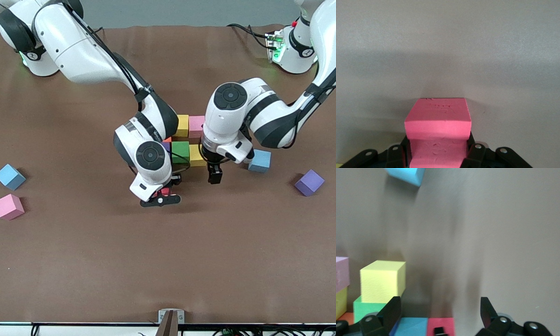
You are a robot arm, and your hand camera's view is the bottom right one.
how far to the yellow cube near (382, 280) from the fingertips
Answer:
approx 120 millimetres
